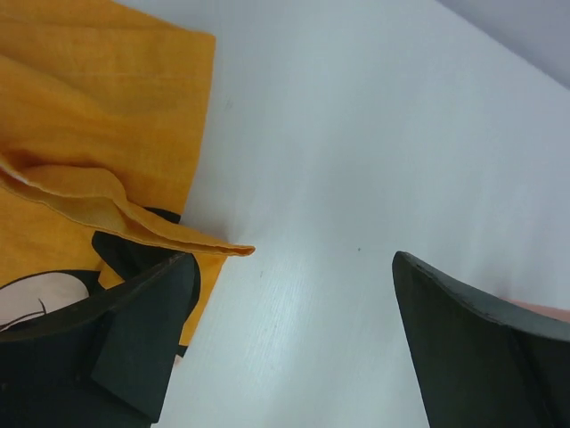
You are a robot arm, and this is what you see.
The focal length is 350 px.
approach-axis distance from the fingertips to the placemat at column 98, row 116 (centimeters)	19.7
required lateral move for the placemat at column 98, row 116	left
